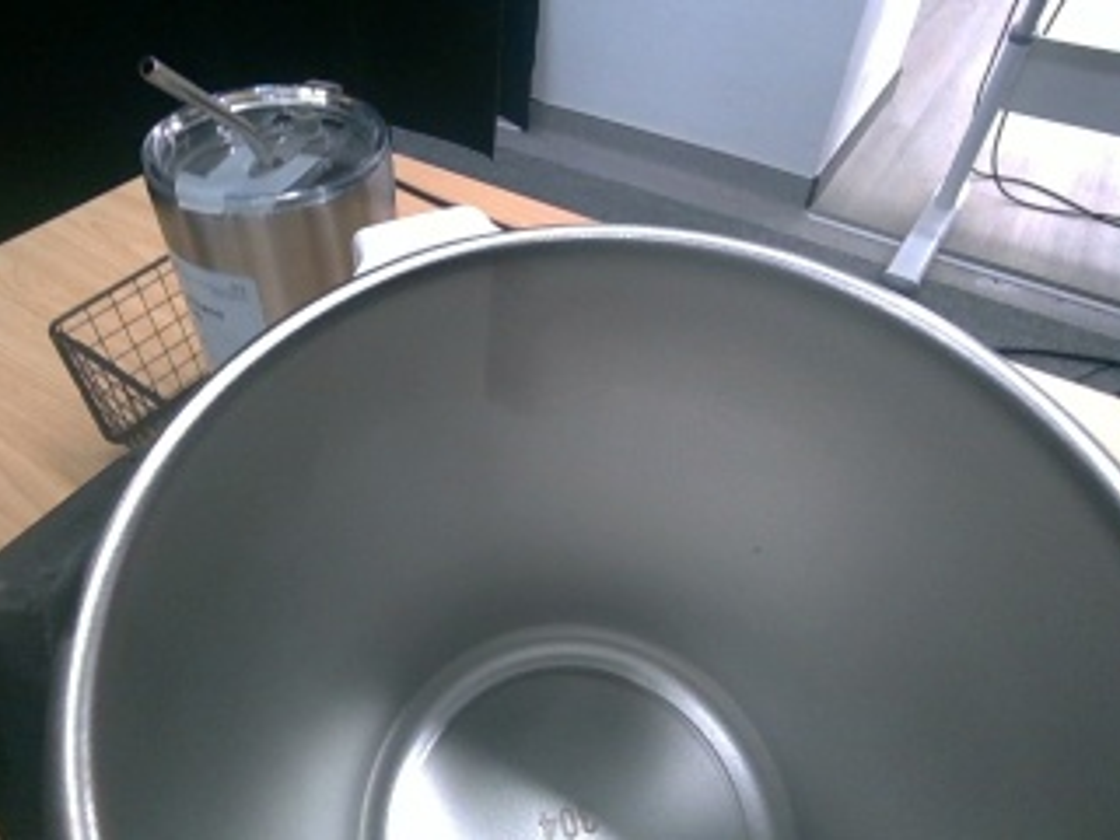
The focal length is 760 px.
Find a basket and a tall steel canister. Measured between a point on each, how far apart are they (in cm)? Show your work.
Basket: pixel (127, 341), depth ~ 45.1 cm
Tall steel canister: pixel (260, 218), depth ~ 24.9 cm
Offset in the image plane ~ 14.7 cm
Depth offset = 45.1 - 24.9 = 20.2 cm
Straight-line distance = sqrt(offset in the image plane**2 + depth offset**2) = sqrt(14.7**2 + 20.2**2) = 25.0 cm
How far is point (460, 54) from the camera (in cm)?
145.3
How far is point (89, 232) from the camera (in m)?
0.54
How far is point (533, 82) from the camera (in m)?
2.07
